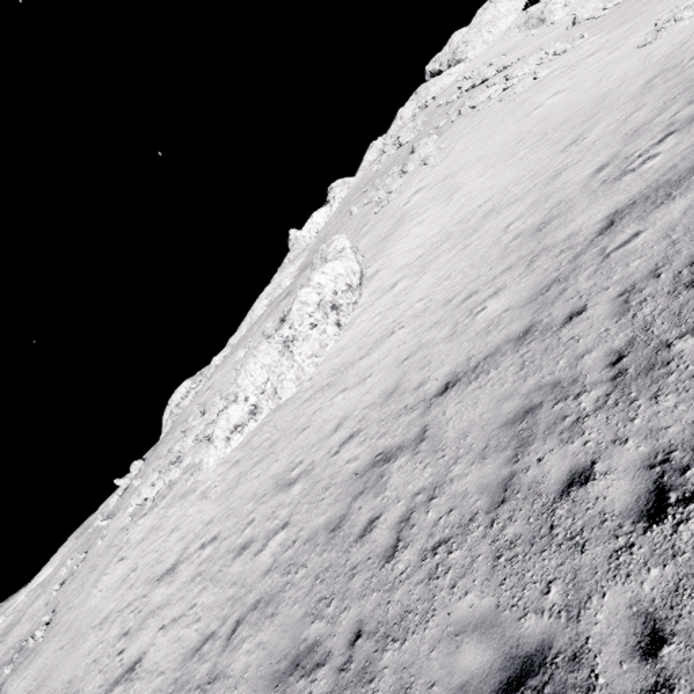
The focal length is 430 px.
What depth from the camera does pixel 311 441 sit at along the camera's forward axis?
556 inches

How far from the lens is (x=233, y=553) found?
12357mm

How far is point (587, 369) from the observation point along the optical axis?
732 centimetres

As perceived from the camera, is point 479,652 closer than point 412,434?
Yes

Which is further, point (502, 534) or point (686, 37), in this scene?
point (686, 37)

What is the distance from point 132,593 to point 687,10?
113 ft

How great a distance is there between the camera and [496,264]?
45.7 ft

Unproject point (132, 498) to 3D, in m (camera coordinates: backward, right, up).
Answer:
(-23.29, -11.38, -7.88)

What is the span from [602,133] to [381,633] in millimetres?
18095

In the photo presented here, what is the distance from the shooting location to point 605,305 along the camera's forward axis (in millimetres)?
8318

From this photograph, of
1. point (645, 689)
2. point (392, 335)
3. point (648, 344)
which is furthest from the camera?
point (392, 335)

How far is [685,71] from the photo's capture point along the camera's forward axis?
611 inches

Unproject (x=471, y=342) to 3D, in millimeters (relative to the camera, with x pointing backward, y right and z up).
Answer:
(-11346, 3197, 171)

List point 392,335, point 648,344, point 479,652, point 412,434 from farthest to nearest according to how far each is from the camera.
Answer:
point 392,335 > point 412,434 > point 648,344 > point 479,652

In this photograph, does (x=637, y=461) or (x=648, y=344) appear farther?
(x=648, y=344)

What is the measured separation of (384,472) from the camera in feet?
31.9

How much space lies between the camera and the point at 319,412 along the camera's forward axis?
1531 centimetres

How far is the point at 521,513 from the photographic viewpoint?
6152 mm

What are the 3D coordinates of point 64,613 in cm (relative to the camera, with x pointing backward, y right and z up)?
(-1996, -1262, -1177)

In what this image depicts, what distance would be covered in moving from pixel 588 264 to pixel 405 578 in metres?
7.72

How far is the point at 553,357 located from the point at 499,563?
4.03m

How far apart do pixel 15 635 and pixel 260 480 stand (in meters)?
87.0

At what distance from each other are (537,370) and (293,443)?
899 centimetres
